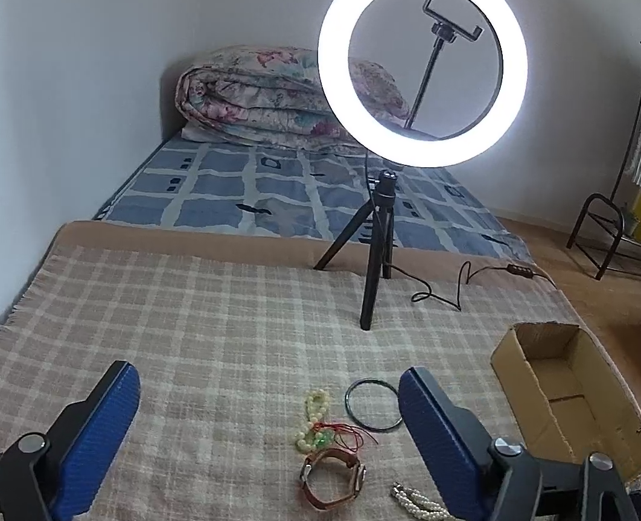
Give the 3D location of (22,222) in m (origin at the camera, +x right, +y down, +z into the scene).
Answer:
(-0.405, -0.056, 0.388)

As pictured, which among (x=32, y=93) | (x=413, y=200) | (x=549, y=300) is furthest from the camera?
(x=413, y=200)

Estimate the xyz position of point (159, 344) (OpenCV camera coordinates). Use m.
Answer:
(-0.181, 0.096, 0.386)

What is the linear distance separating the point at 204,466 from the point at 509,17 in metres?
0.562

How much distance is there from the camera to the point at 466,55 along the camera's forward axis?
4.837 feet

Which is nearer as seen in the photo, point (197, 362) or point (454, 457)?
point (454, 457)

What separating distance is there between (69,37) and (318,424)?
0.643 meters

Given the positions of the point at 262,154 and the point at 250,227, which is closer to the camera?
the point at 250,227

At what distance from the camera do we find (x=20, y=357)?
0.306 metres

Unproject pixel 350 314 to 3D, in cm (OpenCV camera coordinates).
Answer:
(4.2, 7.3, 50.6)

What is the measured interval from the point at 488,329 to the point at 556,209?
1917 mm

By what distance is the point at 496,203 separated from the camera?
1.919m

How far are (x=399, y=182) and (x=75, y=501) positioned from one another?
3.594 feet

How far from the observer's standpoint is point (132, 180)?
0.803m

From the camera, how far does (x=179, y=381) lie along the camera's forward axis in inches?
13.85

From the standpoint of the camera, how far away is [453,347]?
48.5 centimetres

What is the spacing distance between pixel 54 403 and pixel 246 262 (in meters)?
0.345

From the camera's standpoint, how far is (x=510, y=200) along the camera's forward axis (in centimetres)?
191.1

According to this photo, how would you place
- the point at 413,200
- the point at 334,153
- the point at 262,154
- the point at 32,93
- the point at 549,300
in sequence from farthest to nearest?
the point at 334,153 > the point at 262,154 > the point at 413,200 > the point at 549,300 > the point at 32,93

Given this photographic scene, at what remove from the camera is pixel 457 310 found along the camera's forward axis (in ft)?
1.826

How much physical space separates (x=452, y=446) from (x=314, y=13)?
162.9 cm

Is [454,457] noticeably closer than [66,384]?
Yes

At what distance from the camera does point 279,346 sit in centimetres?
42.8
